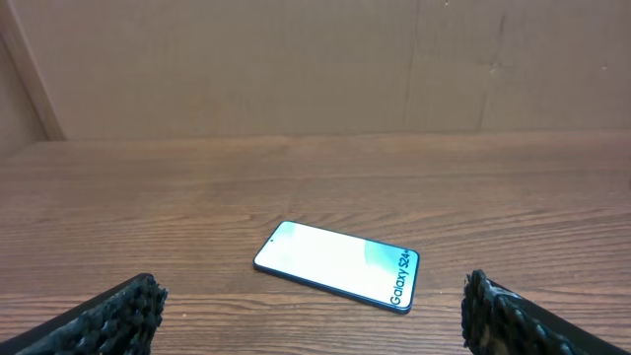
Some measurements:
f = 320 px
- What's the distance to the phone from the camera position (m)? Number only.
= 0.314
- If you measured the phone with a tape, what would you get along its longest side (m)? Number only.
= 0.158
